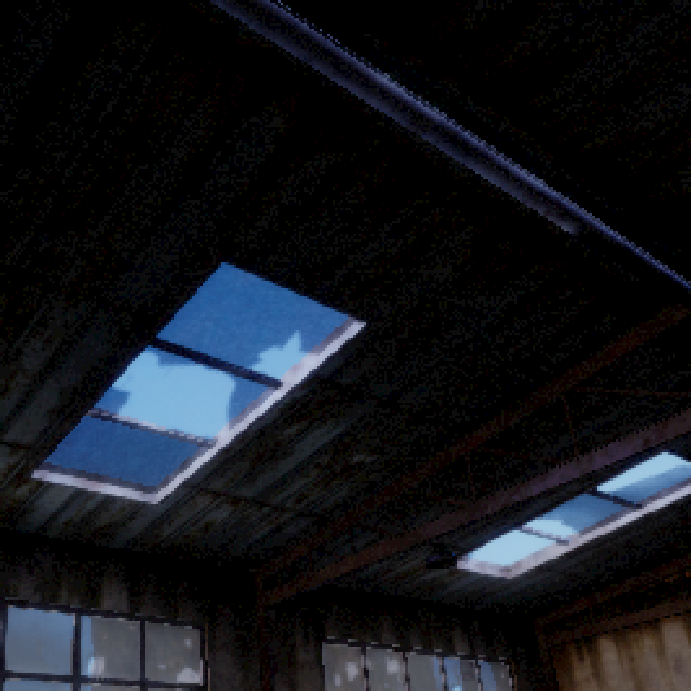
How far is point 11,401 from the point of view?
8910mm

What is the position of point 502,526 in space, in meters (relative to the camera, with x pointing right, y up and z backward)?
(2.63, -3.11, -14.11)

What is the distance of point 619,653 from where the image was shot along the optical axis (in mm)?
17238

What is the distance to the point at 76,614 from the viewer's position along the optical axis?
1127cm

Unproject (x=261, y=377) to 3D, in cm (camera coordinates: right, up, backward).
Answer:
(-99, -41, -959)

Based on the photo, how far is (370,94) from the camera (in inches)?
258

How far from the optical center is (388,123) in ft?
23.4

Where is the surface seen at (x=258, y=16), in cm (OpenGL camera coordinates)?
(-61, 209, -590)

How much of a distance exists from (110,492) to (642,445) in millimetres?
6608

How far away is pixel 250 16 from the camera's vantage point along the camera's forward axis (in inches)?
232

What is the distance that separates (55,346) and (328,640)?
8432 mm

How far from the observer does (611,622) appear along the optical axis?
17433mm

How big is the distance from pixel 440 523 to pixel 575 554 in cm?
574

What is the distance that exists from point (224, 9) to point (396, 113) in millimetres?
1546

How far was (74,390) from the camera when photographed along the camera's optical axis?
8.98 metres

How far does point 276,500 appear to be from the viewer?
469 inches
